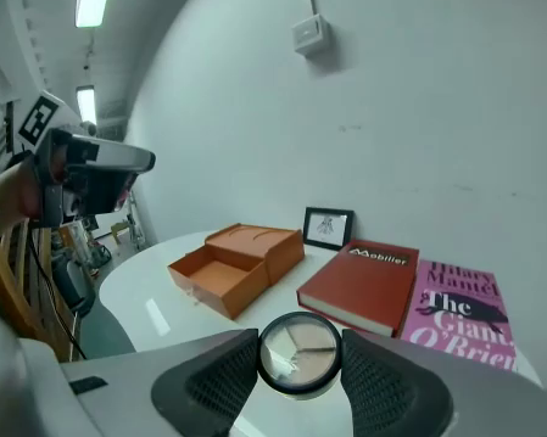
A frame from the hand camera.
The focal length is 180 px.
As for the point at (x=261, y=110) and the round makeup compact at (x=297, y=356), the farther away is the point at (x=261, y=110).
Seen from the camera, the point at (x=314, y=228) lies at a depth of 53.5 cm.
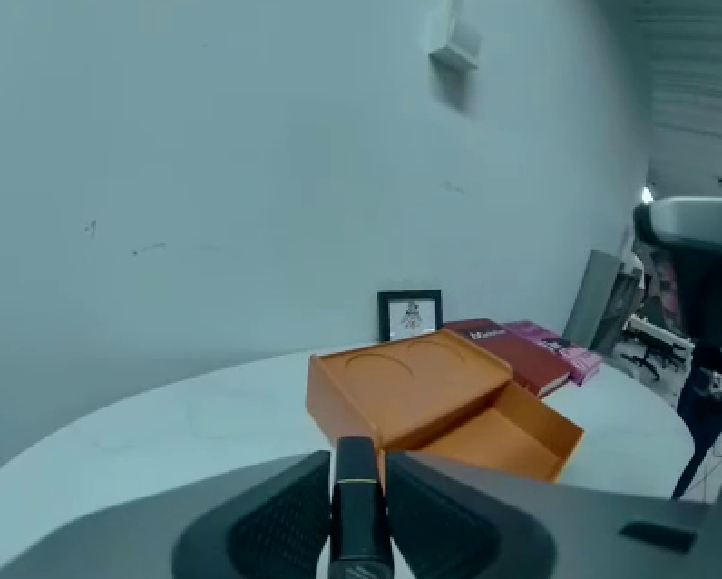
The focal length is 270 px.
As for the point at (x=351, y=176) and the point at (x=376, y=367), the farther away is the point at (x=351, y=176).
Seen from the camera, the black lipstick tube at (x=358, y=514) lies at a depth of 8.0 cm.
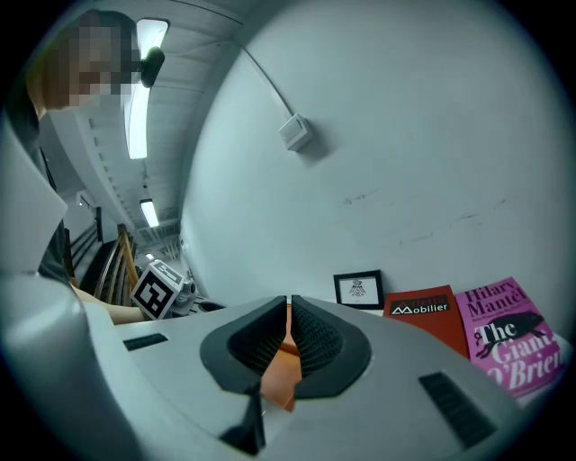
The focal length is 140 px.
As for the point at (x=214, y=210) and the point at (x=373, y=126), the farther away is the point at (x=214, y=210).
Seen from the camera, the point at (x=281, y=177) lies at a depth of 49.1 cm.
